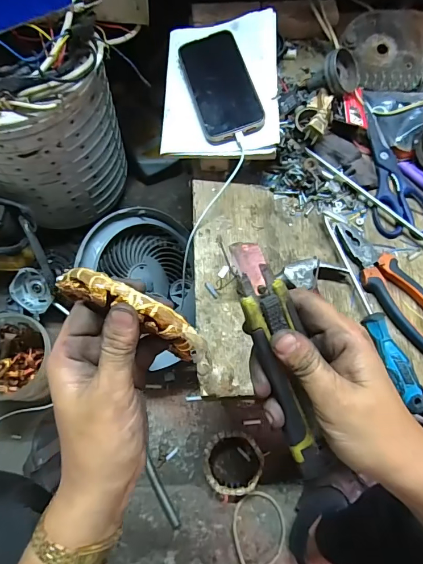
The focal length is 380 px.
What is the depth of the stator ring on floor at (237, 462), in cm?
67.6
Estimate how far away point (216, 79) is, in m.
0.500
